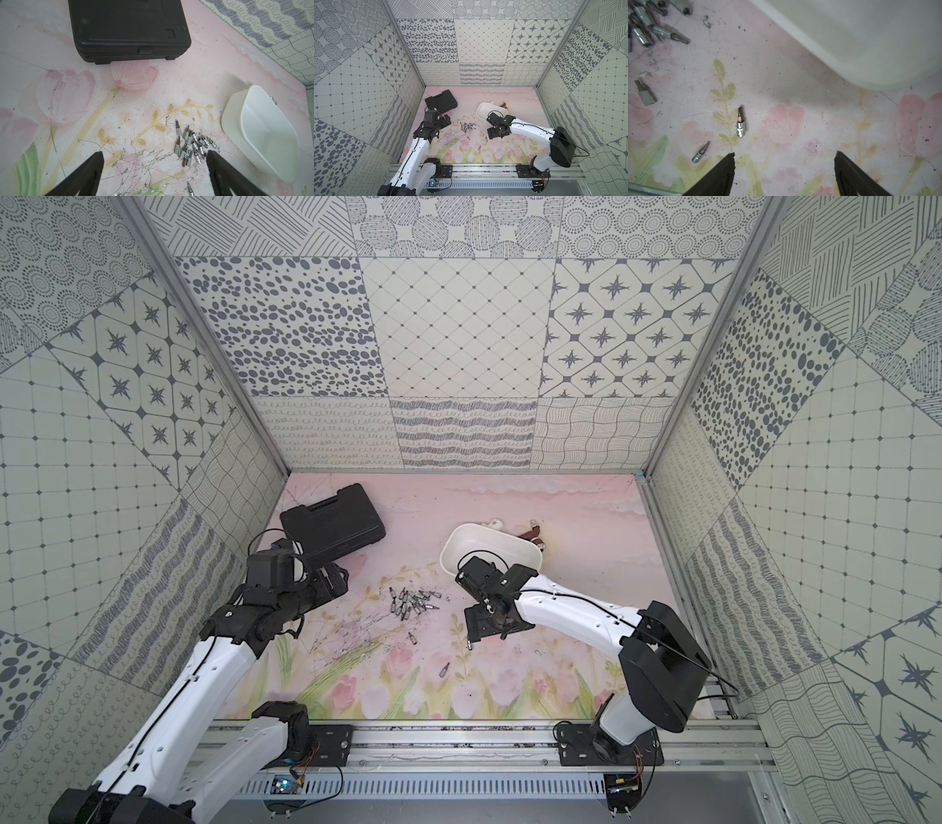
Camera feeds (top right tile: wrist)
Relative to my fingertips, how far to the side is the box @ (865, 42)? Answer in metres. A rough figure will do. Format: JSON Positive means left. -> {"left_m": -0.09}
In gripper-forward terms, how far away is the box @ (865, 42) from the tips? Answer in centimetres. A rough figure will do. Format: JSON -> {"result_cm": 8}
